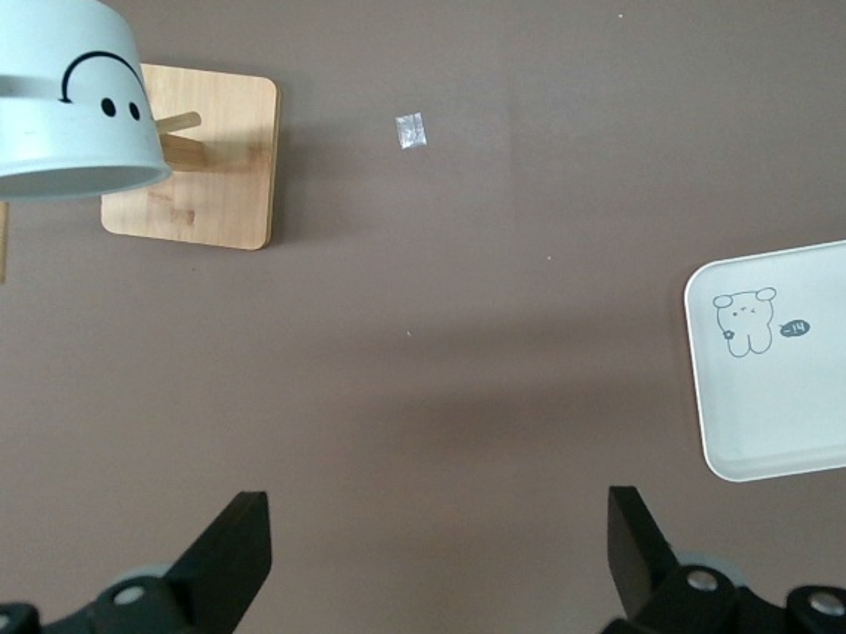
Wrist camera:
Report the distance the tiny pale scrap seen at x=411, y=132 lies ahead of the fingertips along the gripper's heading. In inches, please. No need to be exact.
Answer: 15
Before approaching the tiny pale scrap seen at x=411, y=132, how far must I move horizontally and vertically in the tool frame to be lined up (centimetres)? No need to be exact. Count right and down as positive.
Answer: [-5, -17]
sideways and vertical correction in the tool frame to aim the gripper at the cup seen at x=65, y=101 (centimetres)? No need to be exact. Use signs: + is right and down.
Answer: [-18, -14]
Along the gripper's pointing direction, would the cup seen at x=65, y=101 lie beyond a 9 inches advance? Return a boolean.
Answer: False
